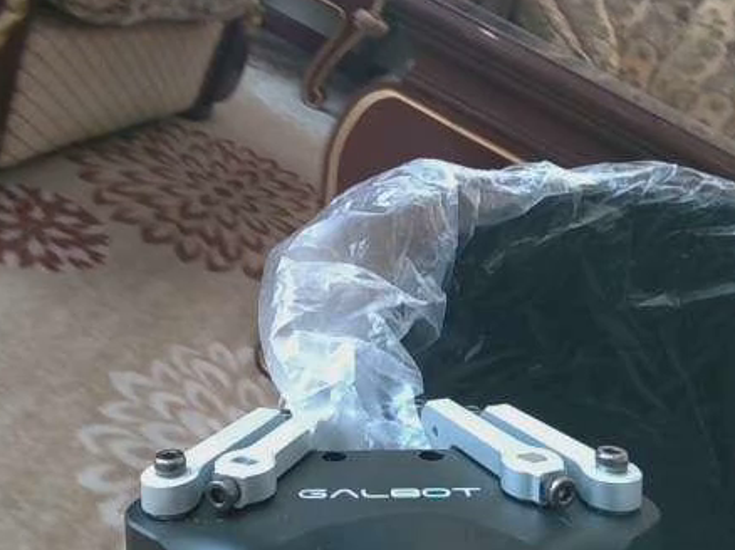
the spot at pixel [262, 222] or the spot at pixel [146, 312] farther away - The spot at pixel [262, 222]
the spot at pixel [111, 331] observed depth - 0.80 m
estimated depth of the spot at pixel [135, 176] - 1.15 m
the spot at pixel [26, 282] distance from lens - 0.80 m
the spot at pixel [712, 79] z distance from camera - 2.21 m
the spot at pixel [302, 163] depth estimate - 1.59 m
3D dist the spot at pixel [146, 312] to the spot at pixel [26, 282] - 0.15 m
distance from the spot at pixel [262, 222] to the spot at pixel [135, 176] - 0.24 m
